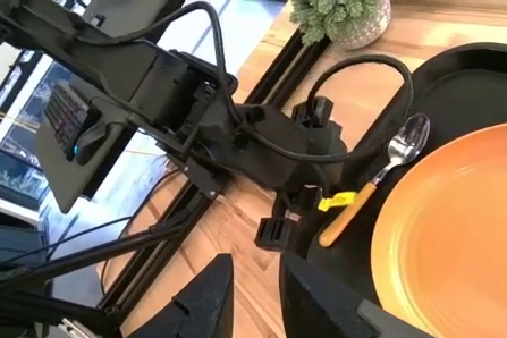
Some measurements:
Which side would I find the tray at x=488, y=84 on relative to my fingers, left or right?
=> right
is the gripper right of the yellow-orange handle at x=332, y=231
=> no
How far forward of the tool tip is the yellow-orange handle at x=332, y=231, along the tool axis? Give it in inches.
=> about 12.8 in
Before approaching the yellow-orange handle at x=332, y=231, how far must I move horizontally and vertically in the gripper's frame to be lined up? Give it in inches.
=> 4.9 in to the right, 5.4 in down
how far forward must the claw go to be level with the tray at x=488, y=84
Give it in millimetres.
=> about 341 mm
